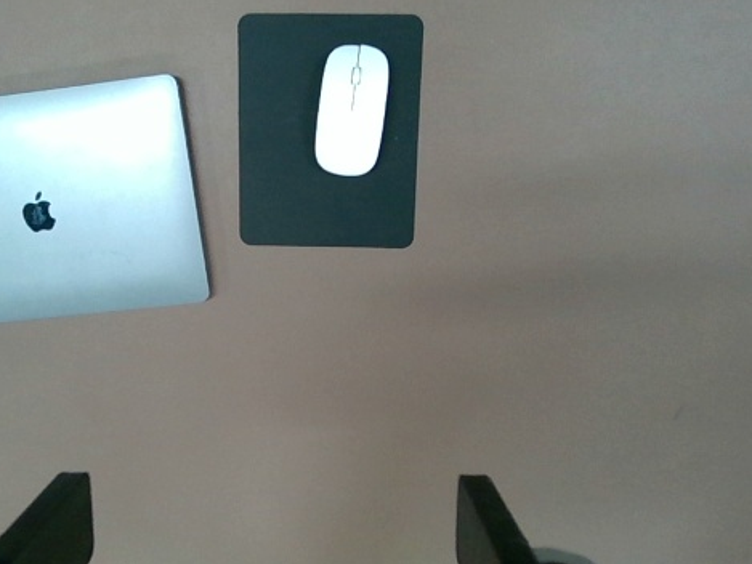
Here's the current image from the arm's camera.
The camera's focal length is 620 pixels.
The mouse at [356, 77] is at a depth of 54.0 cm.
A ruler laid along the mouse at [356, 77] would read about 11.3 cm.
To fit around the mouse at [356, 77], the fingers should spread 5.6 cm.
